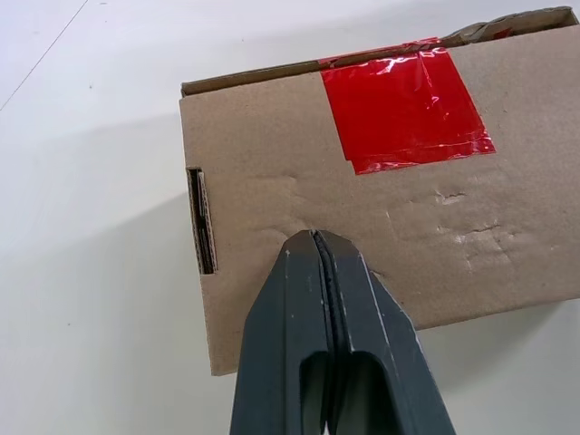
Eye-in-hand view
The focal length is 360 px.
Do you know how wide the red tape is in cm? Digits only.
Answer:
4.5
